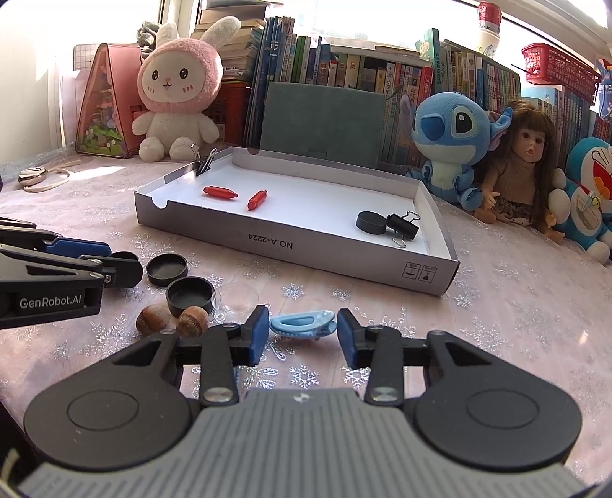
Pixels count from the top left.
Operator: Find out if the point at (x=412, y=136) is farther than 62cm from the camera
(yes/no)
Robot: no
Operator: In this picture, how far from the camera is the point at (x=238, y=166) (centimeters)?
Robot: 44.2cm
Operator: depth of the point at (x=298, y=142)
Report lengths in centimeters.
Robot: 48.8cm
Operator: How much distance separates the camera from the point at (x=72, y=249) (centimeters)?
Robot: 15.2cm
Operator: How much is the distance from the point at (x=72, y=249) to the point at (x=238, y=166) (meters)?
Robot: 0.322m
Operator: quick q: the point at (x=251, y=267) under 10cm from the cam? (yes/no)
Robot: no
